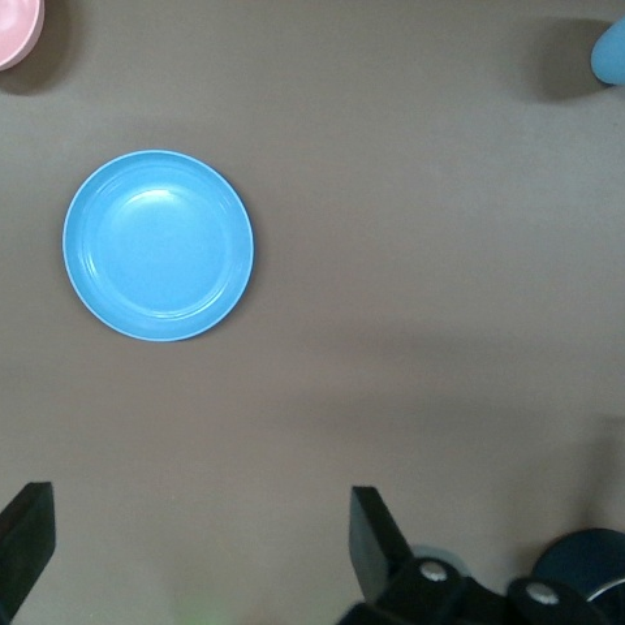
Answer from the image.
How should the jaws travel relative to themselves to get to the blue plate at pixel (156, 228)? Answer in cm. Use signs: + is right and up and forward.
(-7.5, 10.7, 39.1)
